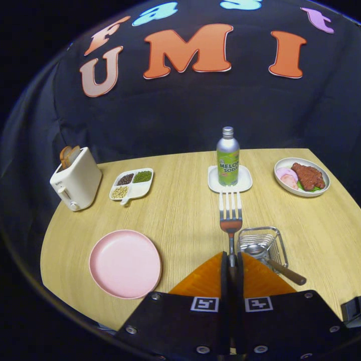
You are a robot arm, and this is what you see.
Of the pink plate seen at (126, 263) and the divided snack tray seen at (132, 185), the one sitting further away is the divided snack tray.
In camera coordinates, the spot at (318, 124) has a depth of 20.8 inches.
Looking through the camera, the small white coaster seen at (245, 181) is about 19.0 inches away.
Along the camera's viewing axis, the spot at (274, 214) is 14.2 inches out.
